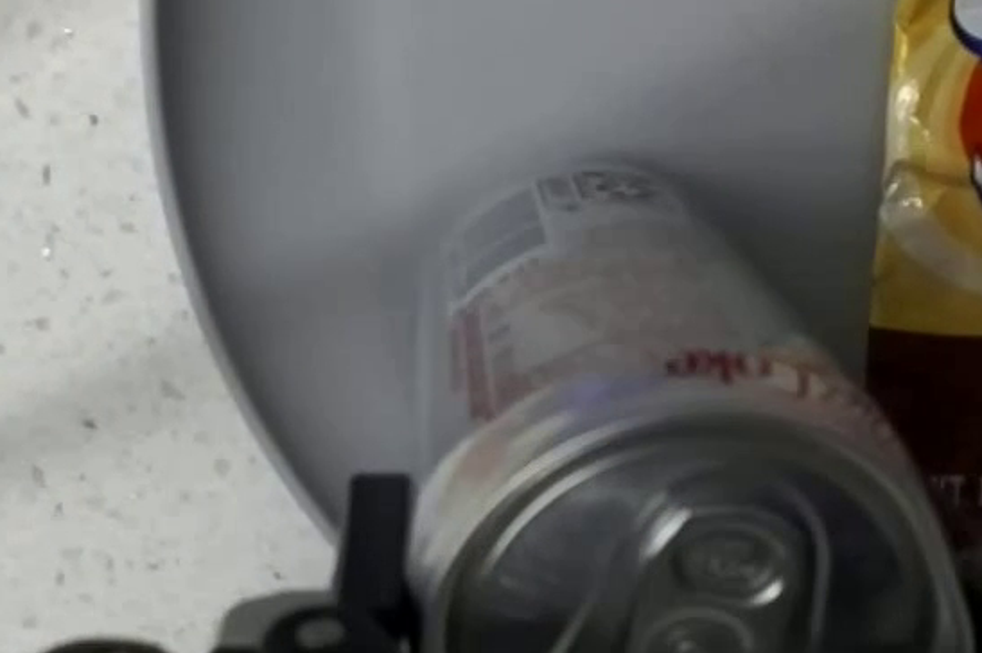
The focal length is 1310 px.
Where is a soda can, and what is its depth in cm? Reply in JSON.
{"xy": [688, 589], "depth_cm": 13.7}
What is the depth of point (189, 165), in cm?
20.6
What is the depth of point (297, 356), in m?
0.22
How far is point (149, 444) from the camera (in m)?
0.24
